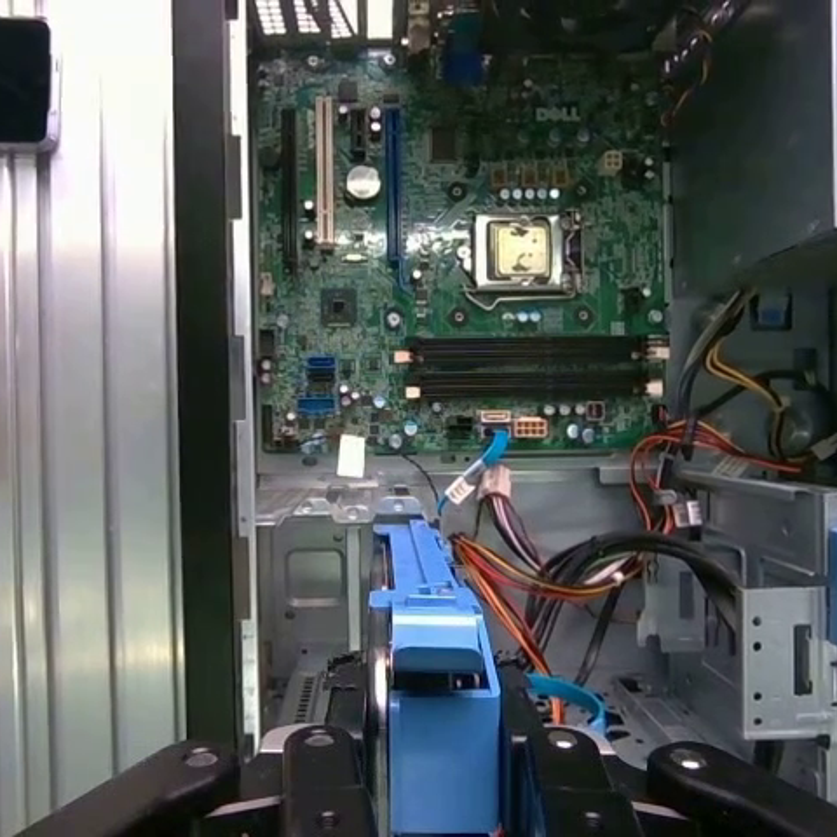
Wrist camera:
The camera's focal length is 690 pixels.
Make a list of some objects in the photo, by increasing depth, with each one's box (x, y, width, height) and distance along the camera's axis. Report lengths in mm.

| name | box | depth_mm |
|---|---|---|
| computer processor | [466, 211, 116, 84] | 413 |
| green computer motherboard | [253, 52, 413, 401] | 415 |

